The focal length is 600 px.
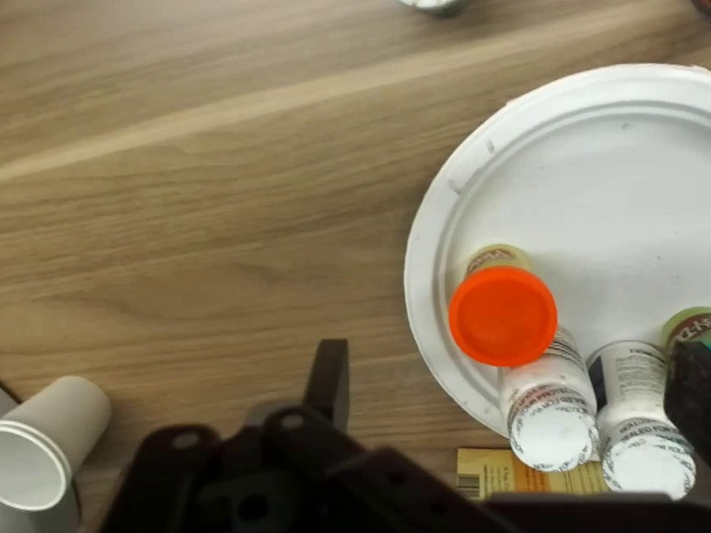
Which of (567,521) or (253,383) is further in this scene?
(253,383)

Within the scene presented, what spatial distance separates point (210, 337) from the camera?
1.246ft

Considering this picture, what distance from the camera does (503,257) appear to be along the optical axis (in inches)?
11.55

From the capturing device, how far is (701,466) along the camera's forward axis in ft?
1.132

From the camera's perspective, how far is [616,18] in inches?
10.62

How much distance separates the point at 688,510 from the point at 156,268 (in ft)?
1.078

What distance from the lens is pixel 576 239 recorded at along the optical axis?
0.310 metres

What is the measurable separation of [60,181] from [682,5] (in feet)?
1.105

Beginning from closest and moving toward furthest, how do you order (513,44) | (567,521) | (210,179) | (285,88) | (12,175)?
(567,521) < (513,44) < (285,88) < (210,179) < (12,175)

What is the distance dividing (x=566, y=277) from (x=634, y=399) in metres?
0.076

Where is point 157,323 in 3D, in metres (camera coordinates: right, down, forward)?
(-0.123, 0.036, 0.383)

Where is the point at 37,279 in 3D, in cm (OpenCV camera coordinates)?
(-19.7, 0.8, 38.7)

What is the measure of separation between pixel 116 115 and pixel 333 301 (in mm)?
156

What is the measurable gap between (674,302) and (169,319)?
0.972ft

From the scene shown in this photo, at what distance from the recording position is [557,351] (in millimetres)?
285

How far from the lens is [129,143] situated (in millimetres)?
341

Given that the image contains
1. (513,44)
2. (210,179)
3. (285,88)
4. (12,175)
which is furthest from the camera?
(12,175)

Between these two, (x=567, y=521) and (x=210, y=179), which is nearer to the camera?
(x=567, y=521)

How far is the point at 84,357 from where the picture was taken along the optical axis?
1.326 feet

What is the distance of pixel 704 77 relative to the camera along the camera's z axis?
0.830 ft

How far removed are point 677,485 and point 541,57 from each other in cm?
20.7

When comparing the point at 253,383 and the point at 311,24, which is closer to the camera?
the point at 311,24

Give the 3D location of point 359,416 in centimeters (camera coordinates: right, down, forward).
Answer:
(0.3, 9.6, 38.1)
